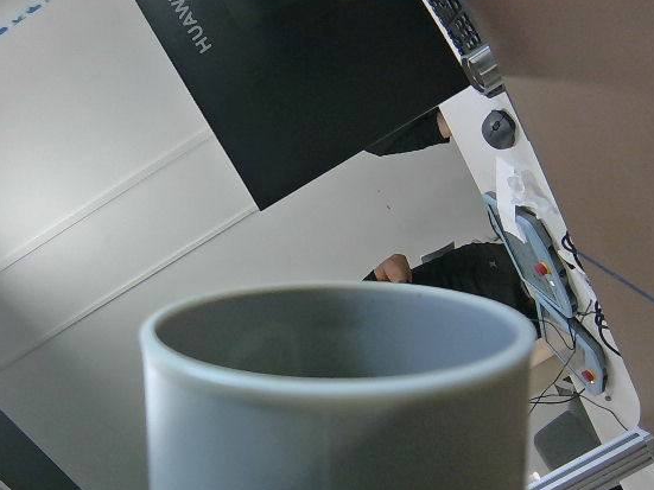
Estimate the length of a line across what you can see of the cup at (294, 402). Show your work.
Actual span ≈ 7.7 cm
Edge pixels: (145, 402), (527, 402)
Apparent span = 527 - 145 = 382 px
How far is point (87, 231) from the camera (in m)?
2.78
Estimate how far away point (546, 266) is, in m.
1.20
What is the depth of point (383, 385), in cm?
9.4
